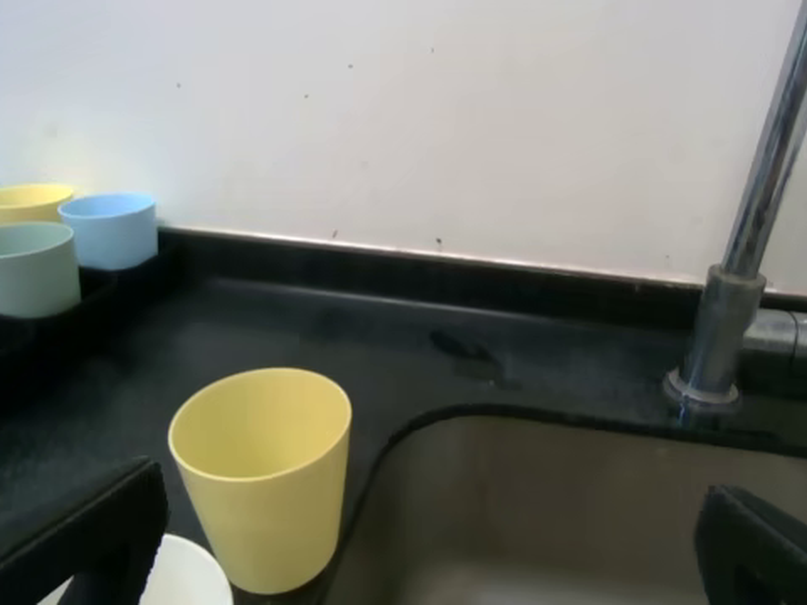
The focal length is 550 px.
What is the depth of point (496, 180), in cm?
47.4
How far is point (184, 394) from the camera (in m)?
0.39
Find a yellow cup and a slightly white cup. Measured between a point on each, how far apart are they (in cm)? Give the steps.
Yellow cup: at (259, 429), depth ≈ 27.5 cm
Slightly white cup: at (185, 582), depth ≈ 25.2 cm
Gap in the image plane ≈ 7.2 cm
Depth gap = 27.5 - 25.2 = 2.3 cm
Distance = √(gap in the image plane² + depth gap²) = √(7.2² + 2.3²) = 7.6 cm
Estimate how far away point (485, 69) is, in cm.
43.9
